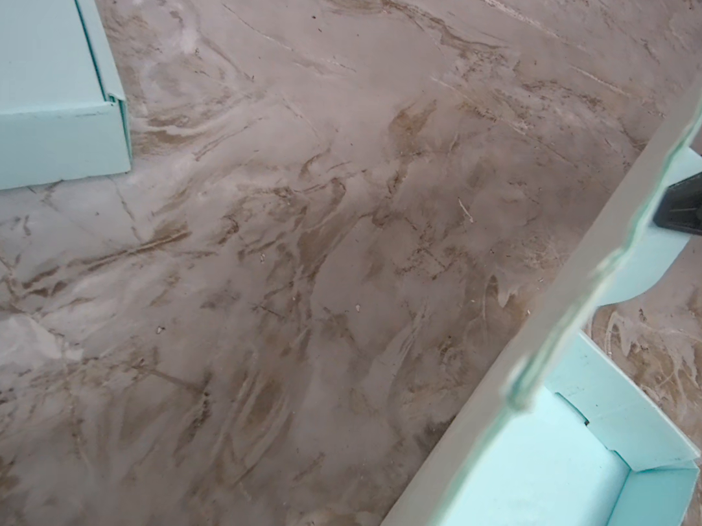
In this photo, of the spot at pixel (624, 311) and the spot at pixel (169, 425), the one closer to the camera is the spot at pixel (169, 425).
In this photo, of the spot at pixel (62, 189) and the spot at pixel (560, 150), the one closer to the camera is the spot at pixel (62, 189).
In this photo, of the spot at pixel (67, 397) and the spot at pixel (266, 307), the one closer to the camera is the spot at pixel (67, 397).
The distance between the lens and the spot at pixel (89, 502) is 17 cm.
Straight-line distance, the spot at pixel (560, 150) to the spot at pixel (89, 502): 38 cm.
